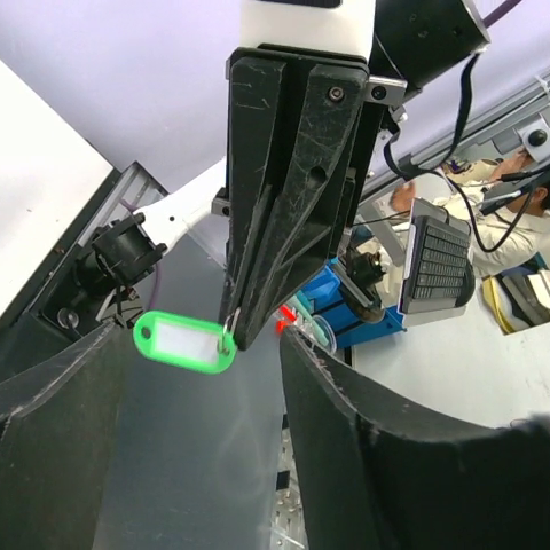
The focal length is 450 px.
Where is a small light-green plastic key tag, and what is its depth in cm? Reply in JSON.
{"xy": [187, 343], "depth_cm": 19.6}
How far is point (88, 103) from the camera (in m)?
0.799
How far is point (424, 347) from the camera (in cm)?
251.8
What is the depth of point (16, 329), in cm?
55.0
